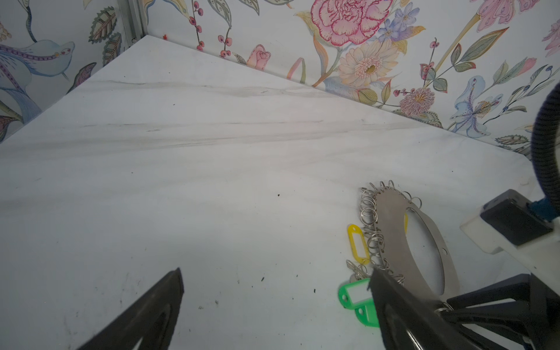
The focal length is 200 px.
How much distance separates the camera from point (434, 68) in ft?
1.61

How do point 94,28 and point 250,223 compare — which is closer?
point 250,223

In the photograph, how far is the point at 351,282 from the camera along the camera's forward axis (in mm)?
224

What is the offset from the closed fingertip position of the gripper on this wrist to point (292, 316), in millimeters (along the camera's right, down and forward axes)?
(16, 81, 95)

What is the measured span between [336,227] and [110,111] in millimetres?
345

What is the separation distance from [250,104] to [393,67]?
1.259 ft

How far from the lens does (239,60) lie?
503 millimetres

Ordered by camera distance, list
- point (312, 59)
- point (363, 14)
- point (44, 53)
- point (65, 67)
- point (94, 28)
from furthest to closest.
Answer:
point (312, 59)
point (363, 14)
point (94, 28)
point (65, 67)
point (44, 53)

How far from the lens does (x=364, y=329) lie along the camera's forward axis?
0.20m

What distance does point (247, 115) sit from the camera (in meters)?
0.35

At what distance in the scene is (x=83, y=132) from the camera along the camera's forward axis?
0.800 feet

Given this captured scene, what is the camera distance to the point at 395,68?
0.49 metres

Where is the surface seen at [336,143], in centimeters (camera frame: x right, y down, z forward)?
(11.5, -4.8, 37.9)

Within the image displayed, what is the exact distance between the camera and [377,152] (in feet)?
1.31

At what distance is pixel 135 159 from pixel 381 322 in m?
0.28

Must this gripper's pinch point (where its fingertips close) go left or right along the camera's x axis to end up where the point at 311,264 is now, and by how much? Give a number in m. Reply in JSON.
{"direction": "right", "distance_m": 0.039}

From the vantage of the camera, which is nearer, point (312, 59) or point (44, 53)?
point (44, 53)

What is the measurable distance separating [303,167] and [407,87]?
42.8 cm

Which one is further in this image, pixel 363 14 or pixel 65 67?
pixel 363 14

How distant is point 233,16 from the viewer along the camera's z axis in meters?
0.44

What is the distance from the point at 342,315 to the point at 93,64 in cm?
55.8

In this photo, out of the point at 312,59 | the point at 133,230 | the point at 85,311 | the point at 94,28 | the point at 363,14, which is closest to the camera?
the point at 85,311

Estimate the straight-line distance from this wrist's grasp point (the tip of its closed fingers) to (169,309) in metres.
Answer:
0.05

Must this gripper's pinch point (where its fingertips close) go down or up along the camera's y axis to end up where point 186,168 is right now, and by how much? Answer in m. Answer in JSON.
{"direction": "up", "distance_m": 0.053}

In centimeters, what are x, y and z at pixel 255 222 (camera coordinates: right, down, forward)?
(-2.6, 5.9, 23.6)

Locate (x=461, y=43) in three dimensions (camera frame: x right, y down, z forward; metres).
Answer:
(0.425, -0.270, 0.450)

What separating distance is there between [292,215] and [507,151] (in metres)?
0.77
